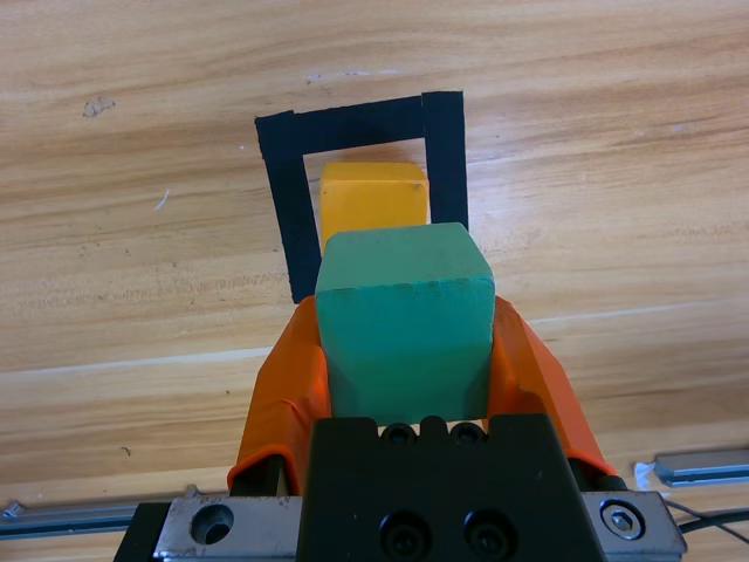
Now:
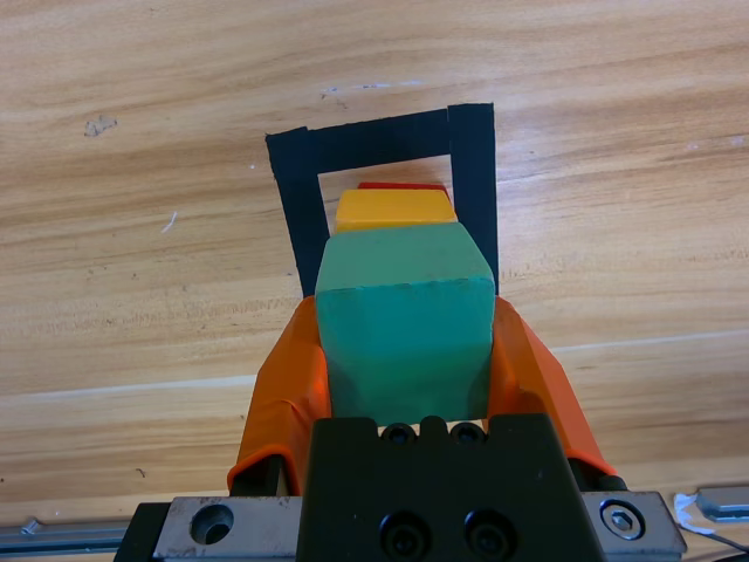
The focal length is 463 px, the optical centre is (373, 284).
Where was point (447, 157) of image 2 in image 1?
[421, 140]
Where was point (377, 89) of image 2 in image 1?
[358, 77]
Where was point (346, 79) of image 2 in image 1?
[330, 66]
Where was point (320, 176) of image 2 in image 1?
[305, 156]
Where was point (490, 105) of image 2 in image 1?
[460, 93]
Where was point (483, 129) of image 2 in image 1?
[454, 115]
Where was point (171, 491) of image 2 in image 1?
[156, 469]
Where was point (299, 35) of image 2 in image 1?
[287, 26]
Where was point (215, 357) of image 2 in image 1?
[203, 332]
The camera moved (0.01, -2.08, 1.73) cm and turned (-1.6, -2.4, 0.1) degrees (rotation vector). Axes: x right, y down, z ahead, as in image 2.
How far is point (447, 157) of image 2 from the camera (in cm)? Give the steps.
Same point in image 1: (421, 140)
Lens distortion: small
Without the rotation = (421, 140) rotated by (1.6, 2.4, -0.1) degrees = (441, 125)
Disparity in y = 125 - 157 = -32 px
Pixels from centre = 125 - 284 = -159 px
Depth = (focal length * move down - pixels from centre * move ahead) / disparity = (463 * (-2.08) - (-159) * 1.73) / (-32) = (-963.04 - (-275.07)) / (-32) = -687.97 / (-32) = 21.5 cm
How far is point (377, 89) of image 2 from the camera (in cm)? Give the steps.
Same point in image 1: (358, 77)
Lens distortion: small
Without the rotation = (358, 77) rotated by (1.6, 2.4, -0.1) degrees = (377, 61)
Disparity in y = 61 - 89 = -28 px
Pixels from centre = 61 - 284 = -223 px
Depth = (focal length * move down - pixels from centre * move ahead) / disparity = (463 * (-2.08) - (-223) * 1.73) / (-28) = (-963.04 - (-385.79)) / (-28) = -577.25 / (-28) = 20.6 cm
